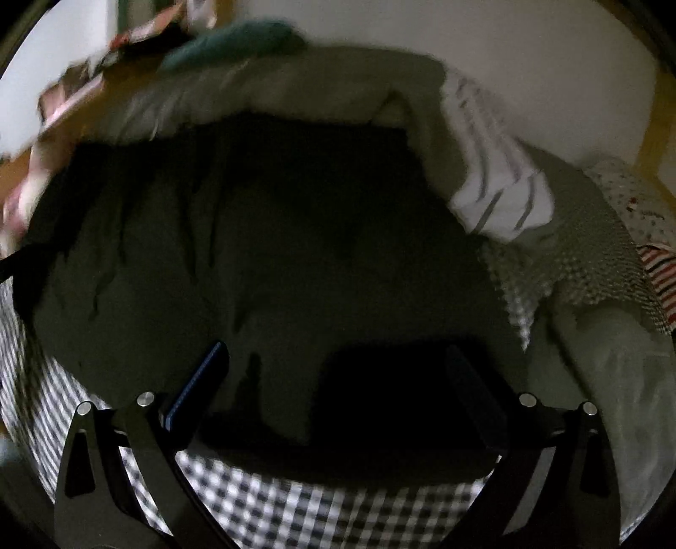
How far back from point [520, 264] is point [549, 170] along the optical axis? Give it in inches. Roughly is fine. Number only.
10

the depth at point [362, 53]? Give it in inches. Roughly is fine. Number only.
22

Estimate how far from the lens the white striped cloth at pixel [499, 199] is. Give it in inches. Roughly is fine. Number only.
11

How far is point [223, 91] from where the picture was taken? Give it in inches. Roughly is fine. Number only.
12

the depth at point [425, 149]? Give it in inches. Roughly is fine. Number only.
11

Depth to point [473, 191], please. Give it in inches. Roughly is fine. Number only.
11

